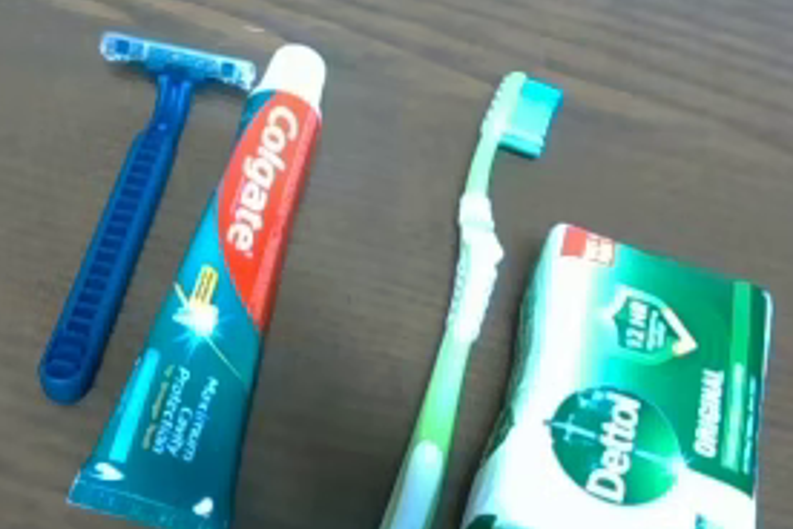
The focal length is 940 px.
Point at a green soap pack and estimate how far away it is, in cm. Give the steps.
Location: (613, 498)
Opposite edges: (509, 398), (753, 467)
Span in the image = √((753 - 509)² + (467 - 398)²) = 254 px
Physical span ≈ 5.2 cm
Distance = focal length · physical span / span in the image = 940 · 5.2 / 254 = 19.2 cm
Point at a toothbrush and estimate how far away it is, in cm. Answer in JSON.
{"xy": [524, 107], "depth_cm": 27.7}
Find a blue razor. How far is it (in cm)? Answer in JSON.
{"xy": [185, 67], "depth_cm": 27.1}
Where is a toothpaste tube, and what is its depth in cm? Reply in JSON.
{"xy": [159, 475], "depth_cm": 20.3}
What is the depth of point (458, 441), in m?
0.22
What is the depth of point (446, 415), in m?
0.22
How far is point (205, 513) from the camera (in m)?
0.20
